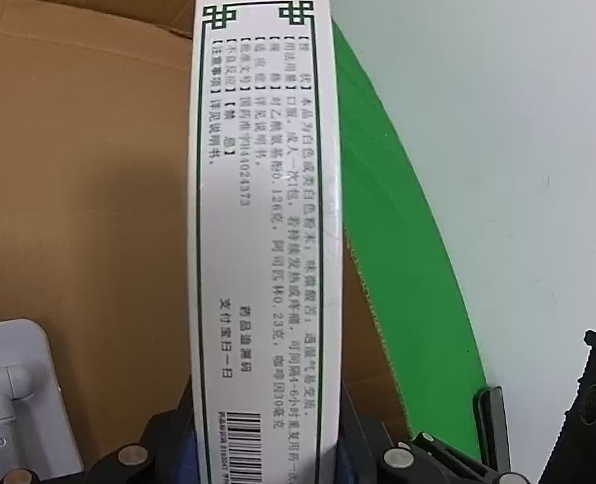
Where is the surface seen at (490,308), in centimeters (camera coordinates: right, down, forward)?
(29.5, 9.5, 53.6)

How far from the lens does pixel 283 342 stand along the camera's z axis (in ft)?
0.28

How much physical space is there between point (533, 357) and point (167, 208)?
53.7 cm

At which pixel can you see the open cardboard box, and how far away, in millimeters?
(22, 171), 172 millimeters

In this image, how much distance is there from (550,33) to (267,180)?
630mm

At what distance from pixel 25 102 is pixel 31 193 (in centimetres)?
6.6

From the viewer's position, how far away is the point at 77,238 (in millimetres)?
186

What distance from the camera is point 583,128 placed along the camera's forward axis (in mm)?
437

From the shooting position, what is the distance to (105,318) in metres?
0.18

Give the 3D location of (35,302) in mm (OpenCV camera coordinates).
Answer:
(-128, 27, 156)

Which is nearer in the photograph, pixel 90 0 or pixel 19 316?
pixel 19 316

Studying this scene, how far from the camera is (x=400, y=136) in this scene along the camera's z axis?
62.5 cm

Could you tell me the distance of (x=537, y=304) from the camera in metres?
0.49

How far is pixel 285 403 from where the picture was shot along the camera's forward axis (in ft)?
0.28

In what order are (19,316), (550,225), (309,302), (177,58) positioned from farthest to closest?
(550,225) > (177,58) > (19,316) > (309,302)

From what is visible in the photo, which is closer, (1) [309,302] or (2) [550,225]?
(1) [309,302]

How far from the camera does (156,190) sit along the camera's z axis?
0.777 ft
